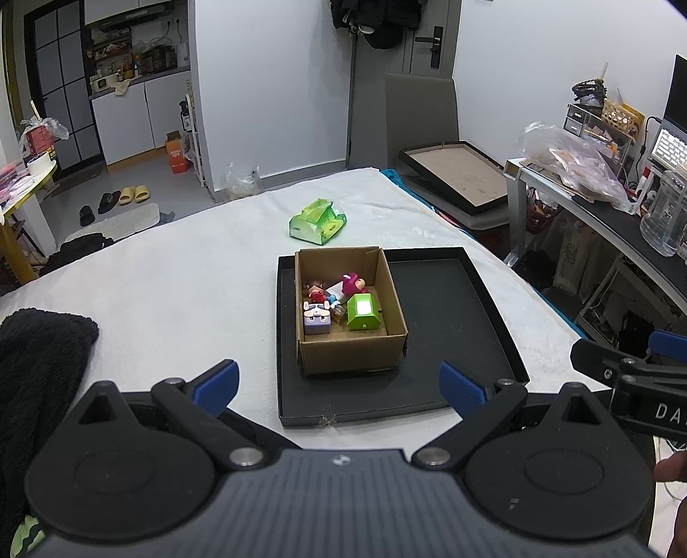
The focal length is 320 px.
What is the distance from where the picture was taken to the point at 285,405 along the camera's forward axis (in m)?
0.429

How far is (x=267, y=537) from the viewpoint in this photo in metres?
0.037

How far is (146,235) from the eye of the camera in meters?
0.727

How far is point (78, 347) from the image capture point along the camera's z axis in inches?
16.74

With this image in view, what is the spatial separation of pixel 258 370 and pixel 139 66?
2897 mm

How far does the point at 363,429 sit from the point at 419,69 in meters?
1.460

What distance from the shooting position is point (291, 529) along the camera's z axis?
3.9cm

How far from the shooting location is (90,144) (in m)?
2.113

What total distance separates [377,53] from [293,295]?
58.18 inches

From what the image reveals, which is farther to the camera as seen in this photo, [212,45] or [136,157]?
[136,157]

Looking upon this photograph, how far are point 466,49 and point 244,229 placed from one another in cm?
110.3

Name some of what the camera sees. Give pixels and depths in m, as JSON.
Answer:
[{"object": "cardboard box", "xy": [352, 357], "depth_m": 0.431}, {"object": "green tissue pack", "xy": [318, 221], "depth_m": 0.739}, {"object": "black shallow tray", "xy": [451, 327], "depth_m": 0.553}]

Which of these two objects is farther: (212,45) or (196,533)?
(212,45)

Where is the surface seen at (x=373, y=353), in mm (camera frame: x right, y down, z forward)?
(41, 102, 430)

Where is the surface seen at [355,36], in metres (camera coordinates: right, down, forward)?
(0.075, -1.383, 1.434)

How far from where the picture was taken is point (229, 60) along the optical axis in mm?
1234

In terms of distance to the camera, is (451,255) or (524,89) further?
(524,89)

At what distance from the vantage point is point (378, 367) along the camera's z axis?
18.03 inches
